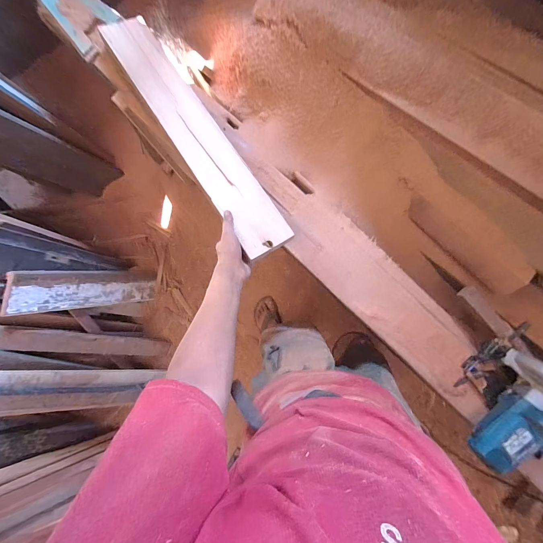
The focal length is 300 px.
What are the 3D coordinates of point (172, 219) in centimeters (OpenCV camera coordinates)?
(-49.5, -25.8, 149.0)

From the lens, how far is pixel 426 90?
2.041 feet

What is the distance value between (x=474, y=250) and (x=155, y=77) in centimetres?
89.8

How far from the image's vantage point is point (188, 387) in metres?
0.31

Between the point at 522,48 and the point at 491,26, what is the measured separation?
92 mm

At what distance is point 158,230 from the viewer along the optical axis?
146.7 cm

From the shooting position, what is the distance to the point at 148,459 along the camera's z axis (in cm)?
21.4

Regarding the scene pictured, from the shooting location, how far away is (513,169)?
23.39 inches

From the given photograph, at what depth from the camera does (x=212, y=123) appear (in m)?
0.69

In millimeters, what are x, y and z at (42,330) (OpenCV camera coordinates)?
(-814, 211, 1063)

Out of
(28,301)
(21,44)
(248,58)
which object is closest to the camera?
(248,58)

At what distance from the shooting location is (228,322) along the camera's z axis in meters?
0.46

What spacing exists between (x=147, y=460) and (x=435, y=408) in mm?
1606

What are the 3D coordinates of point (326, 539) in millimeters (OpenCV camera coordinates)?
(29, 140, 156)

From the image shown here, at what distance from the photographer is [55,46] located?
1.27 meters

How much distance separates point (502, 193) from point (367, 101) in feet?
1.20

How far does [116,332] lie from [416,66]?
135.3 cm

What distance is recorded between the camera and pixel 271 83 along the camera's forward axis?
0.78m

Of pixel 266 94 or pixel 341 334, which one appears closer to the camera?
pixel 266 94

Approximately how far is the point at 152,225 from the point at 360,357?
119.7cm

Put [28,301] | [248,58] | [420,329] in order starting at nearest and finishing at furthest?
[420,329]
[248,58]
[28,301]

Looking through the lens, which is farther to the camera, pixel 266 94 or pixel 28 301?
pixel 28 301

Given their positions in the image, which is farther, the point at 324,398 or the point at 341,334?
the point at 341,334
